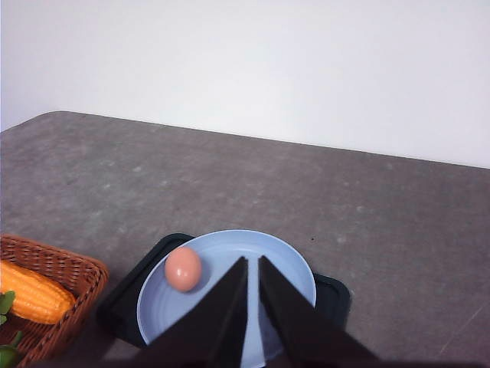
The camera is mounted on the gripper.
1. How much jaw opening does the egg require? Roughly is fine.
43mm
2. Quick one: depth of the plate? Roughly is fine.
430mm
